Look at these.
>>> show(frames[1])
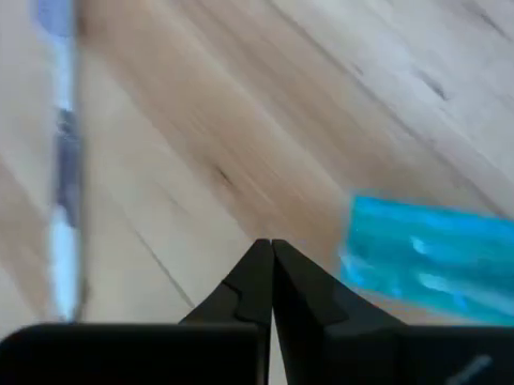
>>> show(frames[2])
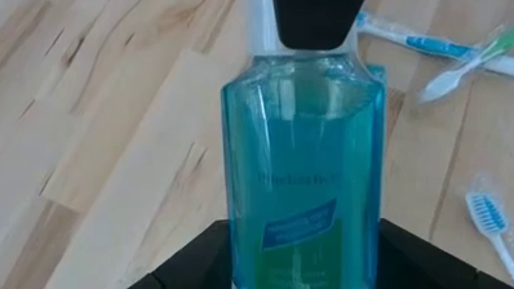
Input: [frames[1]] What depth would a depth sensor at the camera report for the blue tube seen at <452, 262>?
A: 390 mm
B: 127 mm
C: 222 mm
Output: B
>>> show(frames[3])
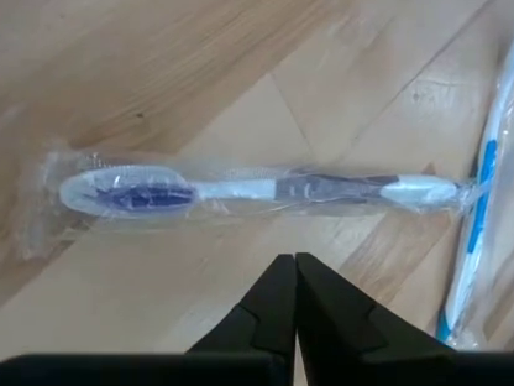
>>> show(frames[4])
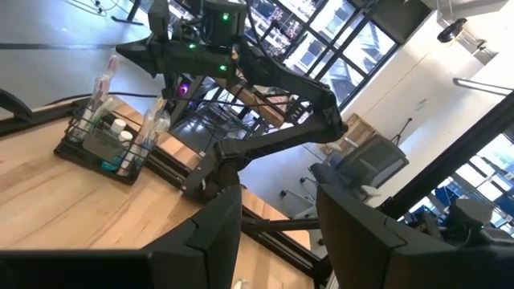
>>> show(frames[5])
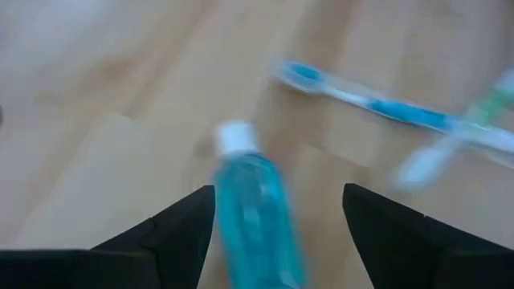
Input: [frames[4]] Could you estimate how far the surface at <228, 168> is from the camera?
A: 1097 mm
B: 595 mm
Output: B
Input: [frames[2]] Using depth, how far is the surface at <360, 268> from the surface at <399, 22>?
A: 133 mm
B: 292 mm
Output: B
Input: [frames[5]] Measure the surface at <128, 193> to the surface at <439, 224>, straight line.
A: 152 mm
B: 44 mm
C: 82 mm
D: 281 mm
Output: A
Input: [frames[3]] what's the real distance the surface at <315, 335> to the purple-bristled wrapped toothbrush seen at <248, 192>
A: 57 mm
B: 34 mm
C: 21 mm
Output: A
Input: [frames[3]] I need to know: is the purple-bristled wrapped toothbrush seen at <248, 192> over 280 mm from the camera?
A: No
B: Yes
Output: A
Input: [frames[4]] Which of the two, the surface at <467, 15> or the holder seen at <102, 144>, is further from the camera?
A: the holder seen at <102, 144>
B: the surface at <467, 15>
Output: B
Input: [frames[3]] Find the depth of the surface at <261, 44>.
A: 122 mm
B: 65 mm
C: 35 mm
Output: A
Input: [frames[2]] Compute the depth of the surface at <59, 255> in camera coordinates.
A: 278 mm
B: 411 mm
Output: A
